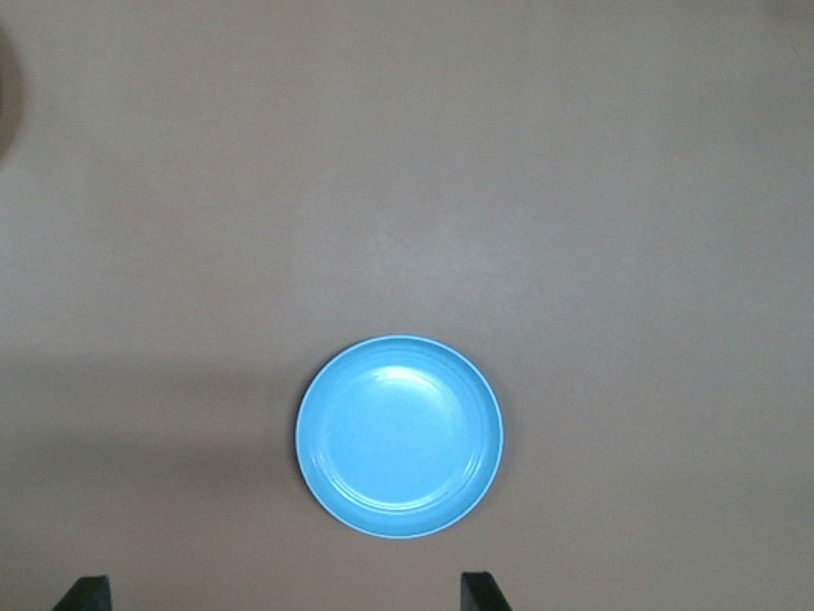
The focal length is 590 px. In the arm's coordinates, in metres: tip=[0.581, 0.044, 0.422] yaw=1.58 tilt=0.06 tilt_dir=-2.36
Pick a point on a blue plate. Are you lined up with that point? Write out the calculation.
Blue plate: at (401, 432)
Where the gripper would land: (330, 395)
Error right in the picture ≈ 0.069 m
Error up in the picture ≈ -0.038 m
Picture right, in the arm's axes = (cos(yaw), sin(yaw)) = (cos(1.58), sin(1.58)) = (-0.009, 1.000)
Picture up, in the arm's axes = (-sin(yaw), cos(yaw)) = (-1.000, -0.009)
Move = error right × picture right + error up × picture up = 0.069 × (-0.009, 1.000) + (-0.038) × (-1.000, -0.009) = (0.037, 0.069) m
Target = tip + move = (0.581, 0.044) + (0.037, 0.069) = (0.618, 0.113) m
Length of the move = √(0.037² + 0.069²) = 0.078 m
Lined up (within 0.02 m)? 0.078 ≥ 0.02, so no
